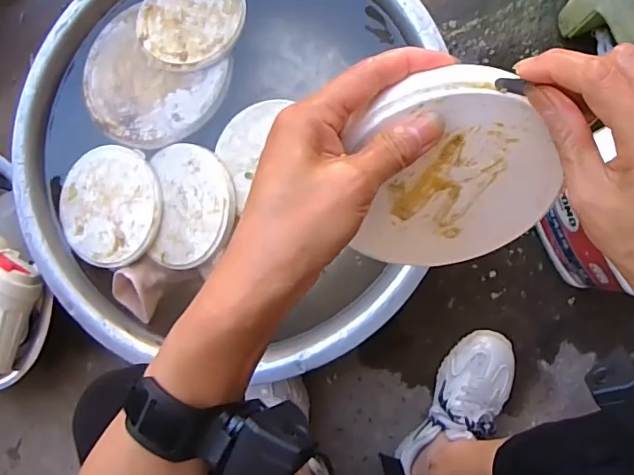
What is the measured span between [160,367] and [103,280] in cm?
44.0

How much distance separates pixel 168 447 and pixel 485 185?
0.22m

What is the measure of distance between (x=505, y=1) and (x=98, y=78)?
0.59m

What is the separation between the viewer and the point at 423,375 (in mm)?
723

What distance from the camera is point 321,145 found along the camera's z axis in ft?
0.81

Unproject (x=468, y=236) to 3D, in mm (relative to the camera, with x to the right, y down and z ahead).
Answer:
(95, 0, 333)

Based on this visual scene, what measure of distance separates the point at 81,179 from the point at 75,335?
24.3cm

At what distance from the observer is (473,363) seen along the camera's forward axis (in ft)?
2.19

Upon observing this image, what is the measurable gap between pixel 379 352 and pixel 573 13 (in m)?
0.55

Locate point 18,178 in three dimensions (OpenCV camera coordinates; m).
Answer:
(-0.383, -0.064, 0.615)

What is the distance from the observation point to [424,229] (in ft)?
1.07

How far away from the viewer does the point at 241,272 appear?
0.23m

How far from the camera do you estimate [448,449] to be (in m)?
0.59

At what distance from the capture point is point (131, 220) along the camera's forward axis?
0.63 m

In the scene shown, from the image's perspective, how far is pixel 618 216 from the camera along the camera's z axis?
0.22 m

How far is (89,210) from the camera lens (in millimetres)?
641

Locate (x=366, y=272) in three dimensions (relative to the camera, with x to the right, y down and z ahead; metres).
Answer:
(0.057, 0.040, 0.631)

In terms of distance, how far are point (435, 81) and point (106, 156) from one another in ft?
1.65
